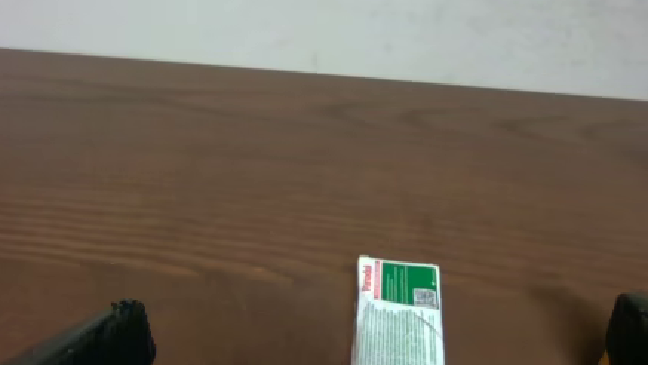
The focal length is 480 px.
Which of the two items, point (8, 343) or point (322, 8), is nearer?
point (8, 343)

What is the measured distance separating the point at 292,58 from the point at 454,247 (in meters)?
0.352

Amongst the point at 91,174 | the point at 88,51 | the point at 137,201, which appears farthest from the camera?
the point at 88,51

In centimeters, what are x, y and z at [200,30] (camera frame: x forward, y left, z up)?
(60.5, 15.2, 19.0)

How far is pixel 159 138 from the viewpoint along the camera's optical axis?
18.85 inches

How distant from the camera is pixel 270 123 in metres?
0.507

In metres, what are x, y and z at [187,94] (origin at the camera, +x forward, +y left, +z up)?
(0.560, 0.154, 0.101)

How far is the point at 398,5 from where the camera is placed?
552 mm

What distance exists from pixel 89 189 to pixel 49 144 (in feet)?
0.299

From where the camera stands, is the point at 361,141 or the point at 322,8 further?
the point at 322,8

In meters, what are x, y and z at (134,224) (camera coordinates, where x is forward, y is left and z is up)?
(0.377, 0.141, -0.031)

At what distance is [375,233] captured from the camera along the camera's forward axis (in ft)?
1.223

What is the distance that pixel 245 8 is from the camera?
581 mm

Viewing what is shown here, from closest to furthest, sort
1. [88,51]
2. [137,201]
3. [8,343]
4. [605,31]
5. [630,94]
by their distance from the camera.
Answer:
1. [8,343]
2. [137,201]
3. [605,31]
4. [630,94]
5. [88,51]

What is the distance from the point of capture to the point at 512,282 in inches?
13.09

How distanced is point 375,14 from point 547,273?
0.362 m

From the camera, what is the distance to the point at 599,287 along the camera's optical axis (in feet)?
1.079

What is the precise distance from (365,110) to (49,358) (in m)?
0.484

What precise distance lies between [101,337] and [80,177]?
1.241 ft

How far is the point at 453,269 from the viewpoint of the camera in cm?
34.3

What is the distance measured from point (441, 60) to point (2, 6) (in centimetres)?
55.3

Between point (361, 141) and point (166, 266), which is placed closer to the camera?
point (166, 266)

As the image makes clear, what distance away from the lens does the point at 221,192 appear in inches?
16.21
